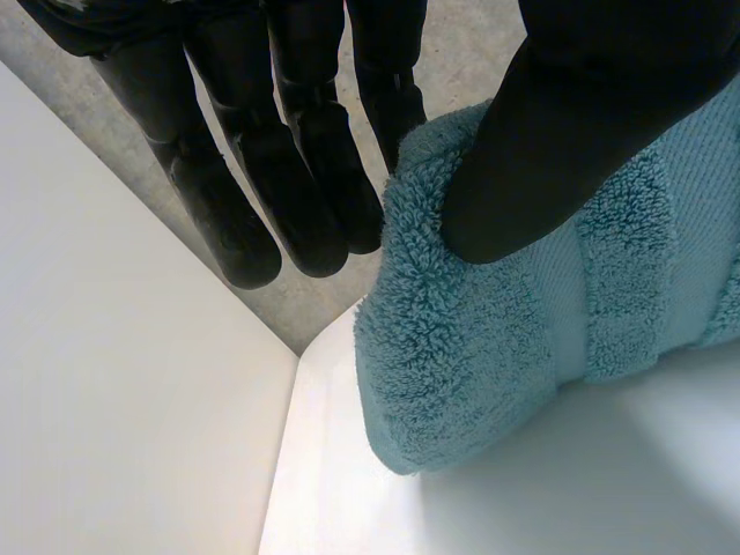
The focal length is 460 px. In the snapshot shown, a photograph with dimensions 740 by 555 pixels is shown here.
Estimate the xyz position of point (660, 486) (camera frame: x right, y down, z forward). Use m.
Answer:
(0.104, 0.074, 0.162)

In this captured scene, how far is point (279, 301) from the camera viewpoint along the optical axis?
0.642 metres

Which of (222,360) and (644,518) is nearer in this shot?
(644,518)

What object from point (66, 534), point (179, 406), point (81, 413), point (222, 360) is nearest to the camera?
point (66, 534)

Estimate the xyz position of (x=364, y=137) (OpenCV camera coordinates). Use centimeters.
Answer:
(-0.8, -18.7, 58.7)

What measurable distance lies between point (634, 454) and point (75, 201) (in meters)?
0.524

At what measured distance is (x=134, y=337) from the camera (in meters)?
0.401

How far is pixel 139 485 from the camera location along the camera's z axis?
0.303 metres

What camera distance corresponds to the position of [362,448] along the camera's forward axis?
0.334 metres

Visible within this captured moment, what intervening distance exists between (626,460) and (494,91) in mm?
515

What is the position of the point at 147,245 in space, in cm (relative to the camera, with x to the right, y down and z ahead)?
(-25.9, -4.1, 52.3)

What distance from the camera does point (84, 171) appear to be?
20.48 inches

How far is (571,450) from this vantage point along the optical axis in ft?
0.651

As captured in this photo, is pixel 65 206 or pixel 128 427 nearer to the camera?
pixel 128 427

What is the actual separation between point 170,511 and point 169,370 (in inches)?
5.27

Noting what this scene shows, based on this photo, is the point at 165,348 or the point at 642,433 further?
the point at 165,348

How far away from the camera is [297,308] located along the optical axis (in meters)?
0.647

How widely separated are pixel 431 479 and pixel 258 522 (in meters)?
0.183

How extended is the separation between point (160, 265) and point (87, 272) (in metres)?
0.113

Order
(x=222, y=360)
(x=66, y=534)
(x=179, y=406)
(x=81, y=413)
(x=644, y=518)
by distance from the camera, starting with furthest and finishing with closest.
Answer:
(x=222, y=360), (x=179, y=406), (x=81, y=413), (x=66, y=534), (x=644, y=518)

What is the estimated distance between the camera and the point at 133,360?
381 millimetres

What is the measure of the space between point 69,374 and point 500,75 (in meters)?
0.563

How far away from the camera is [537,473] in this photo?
0.203 metres
